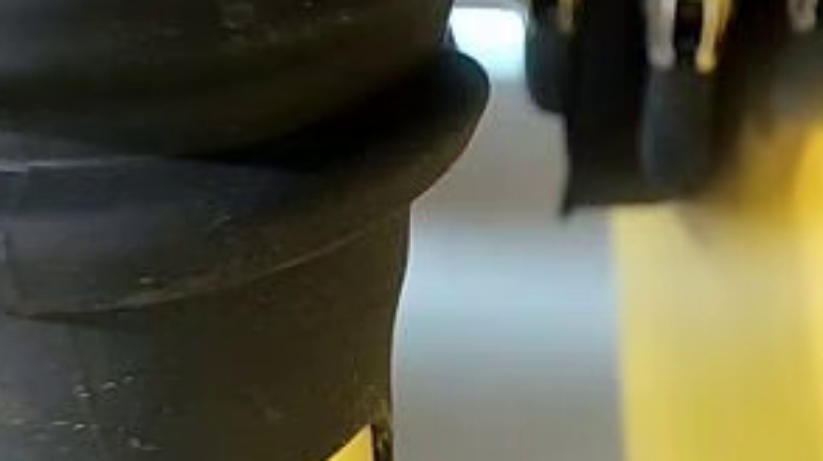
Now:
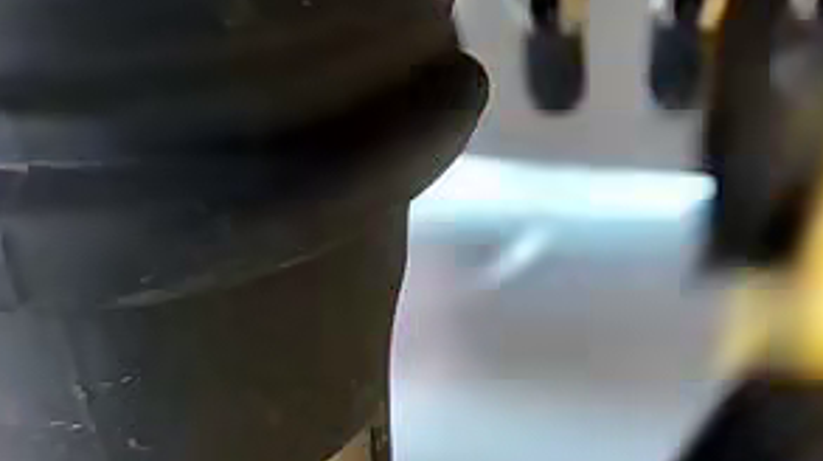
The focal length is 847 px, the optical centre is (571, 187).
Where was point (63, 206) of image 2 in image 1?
on the gripper
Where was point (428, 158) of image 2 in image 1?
on the gripper
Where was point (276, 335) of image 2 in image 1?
on the gripper
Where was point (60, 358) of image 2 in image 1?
on the gripper
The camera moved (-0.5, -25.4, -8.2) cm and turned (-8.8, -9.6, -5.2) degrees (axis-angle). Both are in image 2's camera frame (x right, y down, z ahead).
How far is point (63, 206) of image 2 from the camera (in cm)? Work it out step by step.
In image 1: it moves with the camera, so can't triangulate
Depth by eye: about 5.3 cm
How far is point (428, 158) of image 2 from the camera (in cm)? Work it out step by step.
In image 1: it moves with the camera, so can't triangulate
Depth by eye: about 6.5 cm
